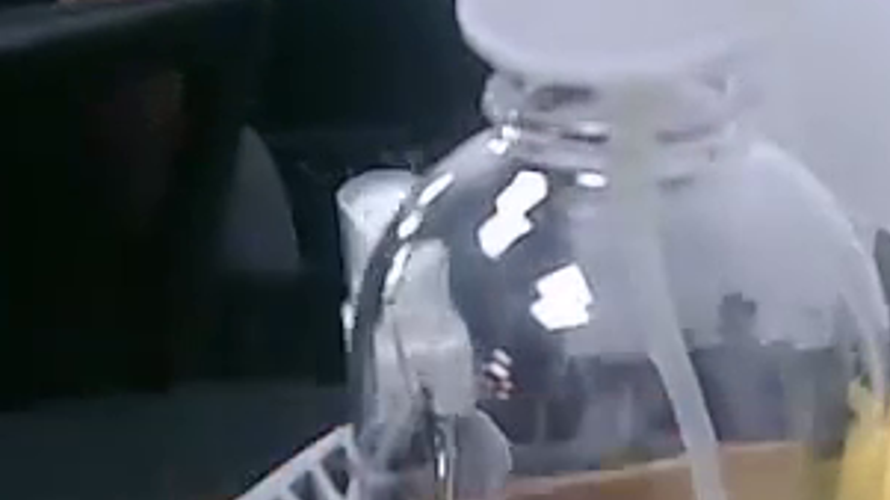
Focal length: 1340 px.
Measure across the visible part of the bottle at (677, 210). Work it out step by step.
Real span ≈ 3.4 cm
Endpoints: (400, 210), (838, 210)
Apparent span = 838 − 400 = 438 px
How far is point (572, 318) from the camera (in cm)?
9.4
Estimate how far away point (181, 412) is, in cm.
46.1
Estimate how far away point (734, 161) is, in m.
0.098
